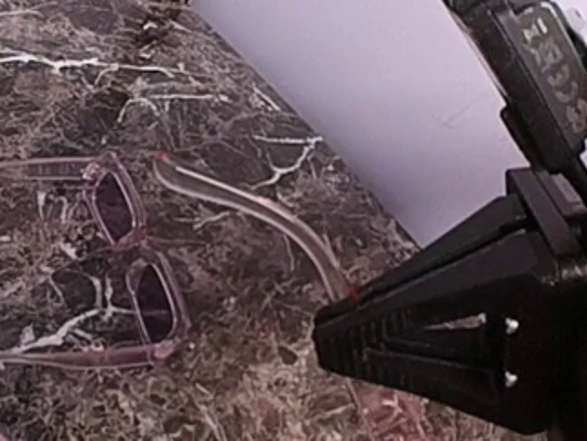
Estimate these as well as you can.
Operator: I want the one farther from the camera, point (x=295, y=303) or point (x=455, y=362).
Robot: point (x=295, y=303)
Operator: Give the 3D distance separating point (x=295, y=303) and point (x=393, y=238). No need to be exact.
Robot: roughly 0.21m
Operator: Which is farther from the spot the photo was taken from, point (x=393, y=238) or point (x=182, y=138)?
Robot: point (x=393, y=238)
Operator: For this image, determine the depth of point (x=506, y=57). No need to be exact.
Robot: roughly 0.14m
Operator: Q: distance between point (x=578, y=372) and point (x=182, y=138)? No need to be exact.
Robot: roughly 0.43m
